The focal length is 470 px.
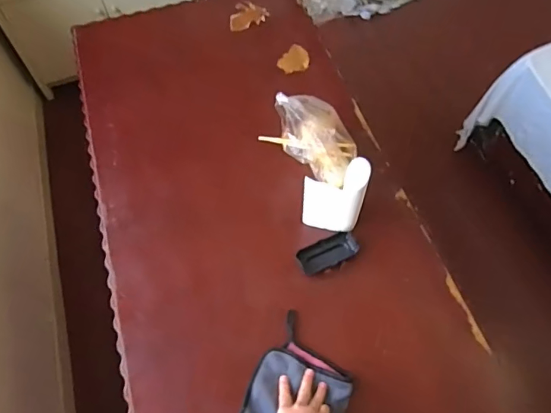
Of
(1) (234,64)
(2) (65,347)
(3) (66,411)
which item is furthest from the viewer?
(2) (65,347)

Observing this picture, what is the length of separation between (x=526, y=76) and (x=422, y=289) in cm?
101.4

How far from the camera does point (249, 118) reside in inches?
38.99

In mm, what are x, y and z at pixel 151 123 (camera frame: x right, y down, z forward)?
(-269, -181, 1018)

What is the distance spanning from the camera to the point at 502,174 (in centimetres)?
166.6

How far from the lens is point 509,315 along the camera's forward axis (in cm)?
162.6

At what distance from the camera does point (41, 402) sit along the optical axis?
120.6 cm

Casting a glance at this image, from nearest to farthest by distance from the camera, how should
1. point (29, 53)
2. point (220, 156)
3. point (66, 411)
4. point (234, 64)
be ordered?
point (220, 156), point (234, 64), point (66, 411), point (29, 53)

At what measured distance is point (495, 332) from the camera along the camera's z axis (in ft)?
5.438

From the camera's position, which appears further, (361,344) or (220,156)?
(220,156)

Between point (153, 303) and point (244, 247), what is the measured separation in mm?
188

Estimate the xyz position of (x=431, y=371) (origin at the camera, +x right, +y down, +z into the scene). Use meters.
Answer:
(0.257, 0.272, 0.773)

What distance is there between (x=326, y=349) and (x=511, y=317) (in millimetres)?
1120

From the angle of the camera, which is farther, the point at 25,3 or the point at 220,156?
the point at 25,3

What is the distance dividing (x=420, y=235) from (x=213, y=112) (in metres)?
0.502

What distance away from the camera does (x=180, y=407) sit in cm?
73.4

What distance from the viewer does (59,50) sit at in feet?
6.211

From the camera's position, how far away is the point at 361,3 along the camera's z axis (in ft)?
7.300

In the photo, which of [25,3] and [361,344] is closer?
[361,344]

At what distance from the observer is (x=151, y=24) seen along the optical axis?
1214 mm

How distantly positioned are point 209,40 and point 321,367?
82.7 centimetres

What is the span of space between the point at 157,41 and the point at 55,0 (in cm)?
83.6

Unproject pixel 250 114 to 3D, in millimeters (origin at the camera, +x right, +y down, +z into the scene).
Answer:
(-52, -196, 995)
